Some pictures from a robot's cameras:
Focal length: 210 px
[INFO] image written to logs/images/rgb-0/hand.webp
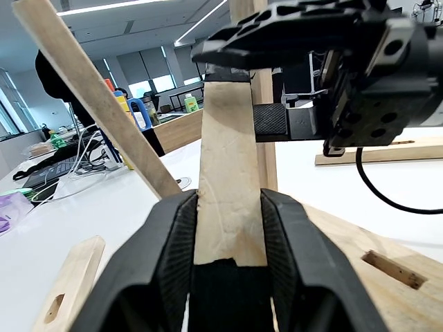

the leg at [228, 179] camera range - 98 mm
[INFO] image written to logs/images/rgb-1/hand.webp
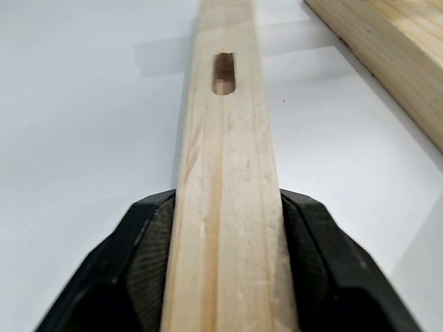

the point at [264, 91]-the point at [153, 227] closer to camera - the point at [153, 227]
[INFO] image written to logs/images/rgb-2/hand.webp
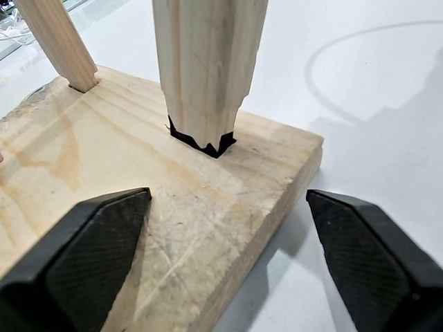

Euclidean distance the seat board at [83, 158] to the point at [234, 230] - 106 mm
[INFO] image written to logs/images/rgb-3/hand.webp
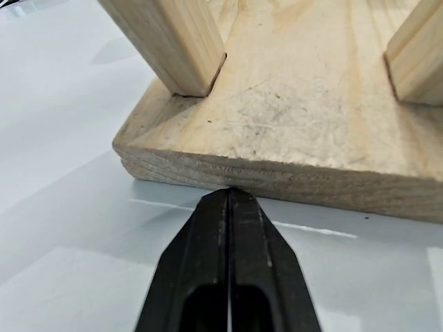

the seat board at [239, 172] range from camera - 81 mm
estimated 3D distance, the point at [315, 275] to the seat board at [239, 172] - 48 mm
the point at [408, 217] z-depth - 85 mm
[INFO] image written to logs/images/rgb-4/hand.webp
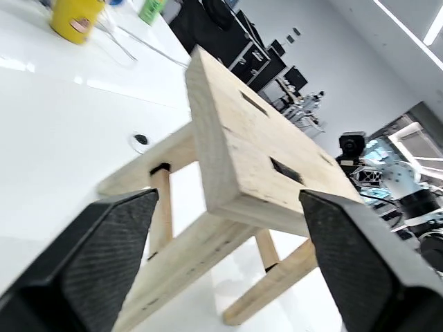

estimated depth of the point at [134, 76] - 524 mm
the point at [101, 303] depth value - 60 mm
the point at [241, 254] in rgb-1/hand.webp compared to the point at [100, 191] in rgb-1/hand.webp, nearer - the point at [241, 254] in rgb-1/hand.webp
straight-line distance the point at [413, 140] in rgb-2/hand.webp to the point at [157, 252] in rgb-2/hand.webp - 153 mm
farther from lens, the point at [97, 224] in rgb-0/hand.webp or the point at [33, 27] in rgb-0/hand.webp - the point at [97, 224] in rgb-0/hand.webp
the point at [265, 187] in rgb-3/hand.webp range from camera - 84 mm
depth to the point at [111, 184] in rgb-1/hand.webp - 110 mm
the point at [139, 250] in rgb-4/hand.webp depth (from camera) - 86 mm
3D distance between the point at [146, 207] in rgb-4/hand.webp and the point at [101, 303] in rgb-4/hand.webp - 39 mm
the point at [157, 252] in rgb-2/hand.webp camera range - 84 mm
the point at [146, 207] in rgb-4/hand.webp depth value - 91 mm
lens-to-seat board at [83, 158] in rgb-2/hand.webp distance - 128 mm
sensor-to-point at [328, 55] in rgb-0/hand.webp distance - 138 mm
